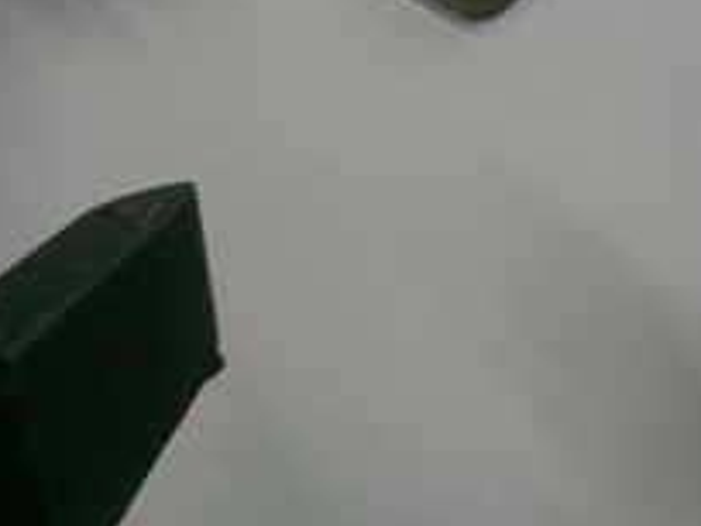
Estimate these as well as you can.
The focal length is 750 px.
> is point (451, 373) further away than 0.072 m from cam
Yes
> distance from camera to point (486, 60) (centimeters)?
20.4 cm or so.
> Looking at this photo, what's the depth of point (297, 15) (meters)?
Estimated at 0.249 m.
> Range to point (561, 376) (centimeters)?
Point (561, 376) sits about 15.2 cm away.
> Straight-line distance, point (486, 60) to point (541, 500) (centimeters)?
I'd say 12.0 cm.
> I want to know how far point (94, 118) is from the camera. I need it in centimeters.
Roughly 26.9 cm.
